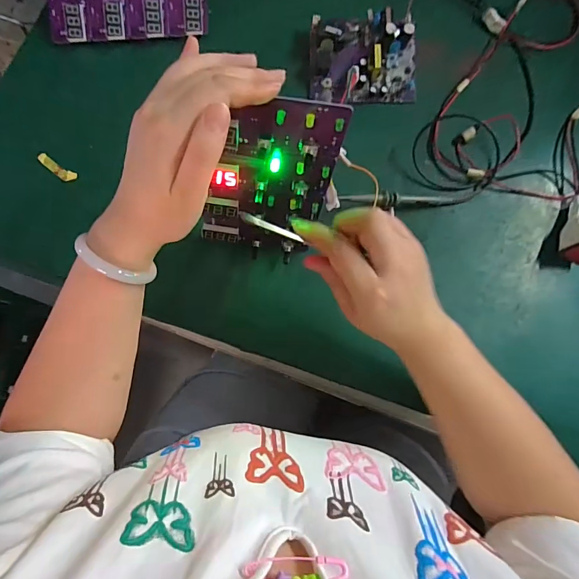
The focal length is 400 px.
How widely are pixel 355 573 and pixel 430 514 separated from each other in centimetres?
8.3

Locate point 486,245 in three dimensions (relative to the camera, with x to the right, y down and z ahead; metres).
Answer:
(0.208, -0.045, 0.464)

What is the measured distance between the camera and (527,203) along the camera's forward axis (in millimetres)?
468

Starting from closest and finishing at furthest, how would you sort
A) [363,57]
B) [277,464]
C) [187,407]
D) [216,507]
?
[216,507], [277,464], [363,57], [187,407]

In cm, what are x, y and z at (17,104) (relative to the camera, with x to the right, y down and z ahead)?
(-32.3, -21.6, 44.0)

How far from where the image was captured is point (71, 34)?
45.8 cm

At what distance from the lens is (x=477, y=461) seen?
1.176 feet

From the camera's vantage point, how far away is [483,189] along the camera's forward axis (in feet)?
1.544

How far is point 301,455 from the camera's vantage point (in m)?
0.299

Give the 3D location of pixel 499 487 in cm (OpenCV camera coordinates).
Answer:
(17.1, 16.7, 34.9)

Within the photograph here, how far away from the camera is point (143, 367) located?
1.043 metres

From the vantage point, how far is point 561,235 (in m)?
0.456

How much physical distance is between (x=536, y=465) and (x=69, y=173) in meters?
0.537

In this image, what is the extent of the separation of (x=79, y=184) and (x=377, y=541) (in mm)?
454

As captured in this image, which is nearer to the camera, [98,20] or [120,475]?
[120,475]

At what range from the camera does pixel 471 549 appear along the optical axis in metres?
0.265

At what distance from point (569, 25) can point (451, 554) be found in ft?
1.921

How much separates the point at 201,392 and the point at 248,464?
0.301 m

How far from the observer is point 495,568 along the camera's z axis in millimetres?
256

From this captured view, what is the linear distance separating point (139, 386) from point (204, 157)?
0.949 meters

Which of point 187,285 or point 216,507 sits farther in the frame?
point 187,285

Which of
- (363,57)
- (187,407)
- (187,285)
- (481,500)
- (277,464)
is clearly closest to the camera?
(277,464)

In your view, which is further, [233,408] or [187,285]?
[233,408]
